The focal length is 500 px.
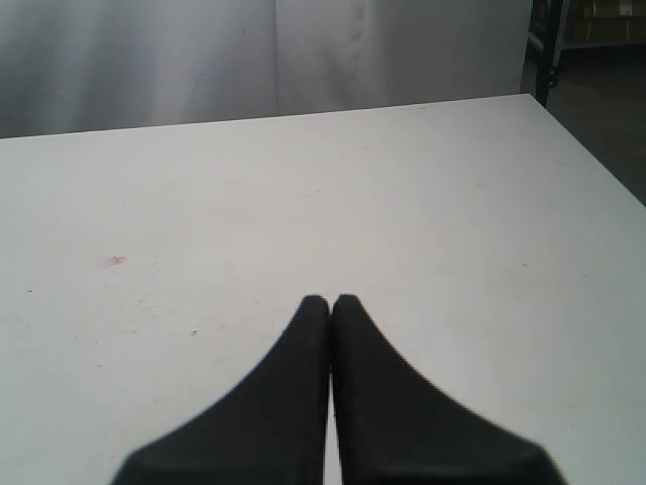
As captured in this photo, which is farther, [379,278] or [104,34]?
[104,34]

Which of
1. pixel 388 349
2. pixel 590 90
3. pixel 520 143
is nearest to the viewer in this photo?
pixel 388 349

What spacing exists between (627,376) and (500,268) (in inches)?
4.46

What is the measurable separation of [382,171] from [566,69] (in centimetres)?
231.8

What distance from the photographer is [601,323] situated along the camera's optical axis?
1.126 ft

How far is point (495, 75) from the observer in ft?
2.63

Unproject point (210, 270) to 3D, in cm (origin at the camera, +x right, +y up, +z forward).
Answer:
(-9.2, -4.0, 41.3)

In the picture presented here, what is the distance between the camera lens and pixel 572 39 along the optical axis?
237.6cm

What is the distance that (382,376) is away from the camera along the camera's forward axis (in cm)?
8.0

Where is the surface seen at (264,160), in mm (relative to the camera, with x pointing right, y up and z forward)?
(-64, 70, 561)

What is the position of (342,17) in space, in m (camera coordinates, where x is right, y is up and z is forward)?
(0.030, 0.296, 0.726)

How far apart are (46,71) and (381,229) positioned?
60.9 cm

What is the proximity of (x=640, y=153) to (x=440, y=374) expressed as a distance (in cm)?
181.1

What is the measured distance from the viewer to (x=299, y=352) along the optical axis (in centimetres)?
8.9

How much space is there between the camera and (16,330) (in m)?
0.37

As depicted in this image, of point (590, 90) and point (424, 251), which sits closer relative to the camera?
point (424, 251)

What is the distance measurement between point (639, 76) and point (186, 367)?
2624 mm

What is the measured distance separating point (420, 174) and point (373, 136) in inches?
3.93

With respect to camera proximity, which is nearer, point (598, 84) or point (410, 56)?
point (410, 56)

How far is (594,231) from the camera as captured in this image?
422mm

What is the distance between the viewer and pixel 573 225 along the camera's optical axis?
1.411 feet

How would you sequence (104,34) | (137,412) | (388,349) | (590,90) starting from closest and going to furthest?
(388,349)
(137,412)
(104,34)
(590,90)

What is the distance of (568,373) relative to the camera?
0.31 metres
